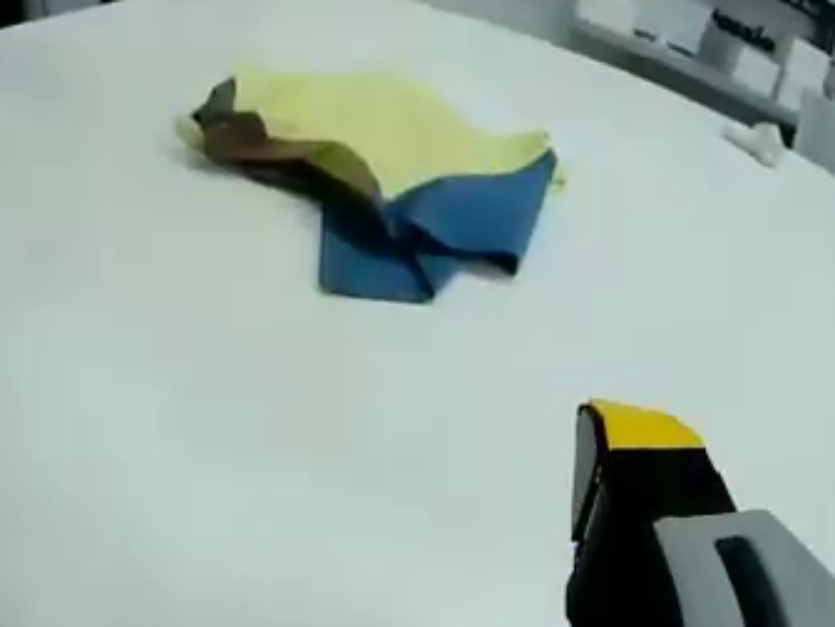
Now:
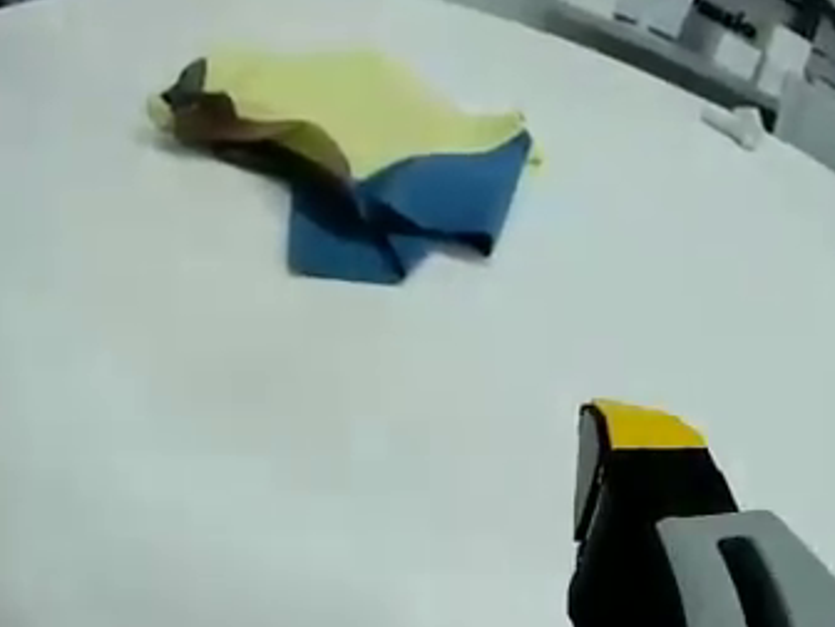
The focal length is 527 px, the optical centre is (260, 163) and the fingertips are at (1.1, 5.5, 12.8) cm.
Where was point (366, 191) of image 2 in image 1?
[395, 211]
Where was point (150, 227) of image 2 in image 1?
[181, 244]
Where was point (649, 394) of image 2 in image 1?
[651, 399]
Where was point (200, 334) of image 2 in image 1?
[230, 350]
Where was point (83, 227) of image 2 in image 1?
[114, 243]
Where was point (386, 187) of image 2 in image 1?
[415, 208]
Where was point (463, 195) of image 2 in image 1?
[489, 215]
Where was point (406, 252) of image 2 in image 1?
[433, 271]
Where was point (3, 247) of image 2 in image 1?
[32, 259]
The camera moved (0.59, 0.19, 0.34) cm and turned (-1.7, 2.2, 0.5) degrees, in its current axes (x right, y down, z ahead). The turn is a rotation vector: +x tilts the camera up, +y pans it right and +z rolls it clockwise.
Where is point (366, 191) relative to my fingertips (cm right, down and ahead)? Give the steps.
In image 1: (395, 211)
Lens distortion: small
With the camera's turn undone = (395, 211) rotated by (1.7, -2.2, -0.5) degrees = (374, 194)
Disparity in x = 374 - 366 = 8 px, too small to triangulate
Depth by eye: about 31.7 cm
Right of the camera = (x - centre x) * depth / focal length = (366 - 260) * 31.7 / 527 = 6.4 cm
Down from the camera = (y - centre y) * depth / focal length = (191 - 163) * 31.7 / 527 = 1.7 cm
From the fingertips = (right, down, depth) - fingertips = (6.4, 1.7, 31.7) - (1.1, 5.5, 12.8) = (5.3, -3.8, 18.9) cm
Would the fingertips close on that exact spot? no
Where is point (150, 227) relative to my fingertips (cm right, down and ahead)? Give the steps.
In image 1: (181, 244)
Lens distortion: too large to triangulate
Depth by eye: about 30.2 cm
Right of the camera: about -6.4 cm
Down from the camera: about 3.8 cm
From the fingertips = (right, down, depth) - fingertips = (-6.4, 3.8, 30.2) - (1.1, 5.5, 12.8) = (-7.5, -1.7, 17.4) cm
Would the fingertips close on that exact spot? no
